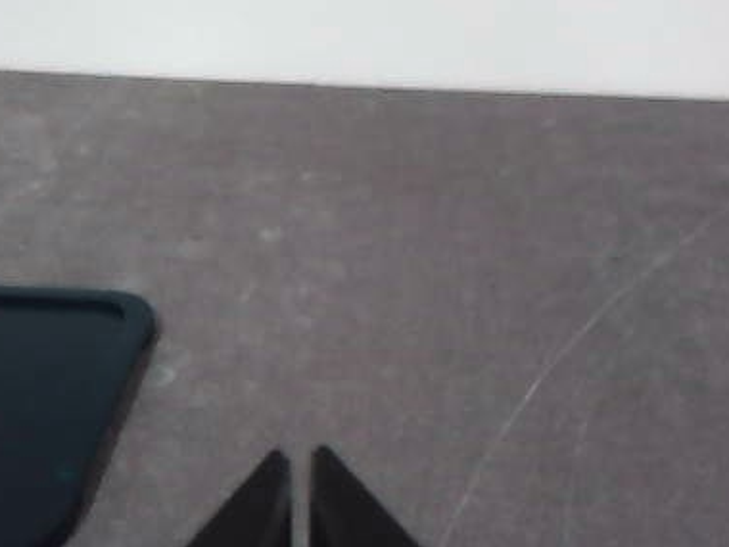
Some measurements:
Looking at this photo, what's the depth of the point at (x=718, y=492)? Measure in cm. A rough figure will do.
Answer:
32
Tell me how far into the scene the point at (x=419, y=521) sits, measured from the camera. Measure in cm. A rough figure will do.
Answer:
30
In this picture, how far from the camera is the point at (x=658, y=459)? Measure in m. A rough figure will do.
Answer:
0.34
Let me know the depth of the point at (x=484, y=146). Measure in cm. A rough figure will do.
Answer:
61
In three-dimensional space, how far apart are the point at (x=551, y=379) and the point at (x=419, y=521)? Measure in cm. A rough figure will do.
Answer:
11
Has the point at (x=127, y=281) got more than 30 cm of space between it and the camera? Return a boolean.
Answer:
true
